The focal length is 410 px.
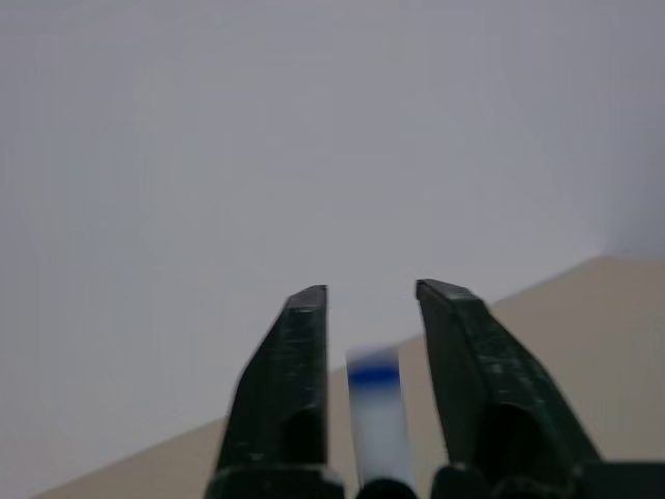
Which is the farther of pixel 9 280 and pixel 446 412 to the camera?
pixel 9 280

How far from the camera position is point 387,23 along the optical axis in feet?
1.74

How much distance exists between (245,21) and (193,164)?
173 millimetres

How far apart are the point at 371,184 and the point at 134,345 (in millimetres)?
380

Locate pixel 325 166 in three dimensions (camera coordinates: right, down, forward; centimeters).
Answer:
(-1.0, -11.6, 56.0)

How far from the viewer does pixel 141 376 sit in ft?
1.68

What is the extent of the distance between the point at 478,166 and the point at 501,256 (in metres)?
0.17

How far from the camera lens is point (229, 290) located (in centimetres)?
54.1

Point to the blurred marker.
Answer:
(377, 414)

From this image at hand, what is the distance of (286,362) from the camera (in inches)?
2.68

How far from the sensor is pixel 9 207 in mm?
430

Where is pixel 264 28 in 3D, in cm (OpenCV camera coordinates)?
(-7.9, -25.7, 46.7)

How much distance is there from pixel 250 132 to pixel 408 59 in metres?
0.24

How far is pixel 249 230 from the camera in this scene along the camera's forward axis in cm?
53.8

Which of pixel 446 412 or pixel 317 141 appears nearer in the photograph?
pixel 446 412

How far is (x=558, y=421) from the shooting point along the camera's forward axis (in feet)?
0.21

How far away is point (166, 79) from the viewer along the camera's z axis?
1.484ft

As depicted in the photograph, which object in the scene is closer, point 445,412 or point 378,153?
point 445,412
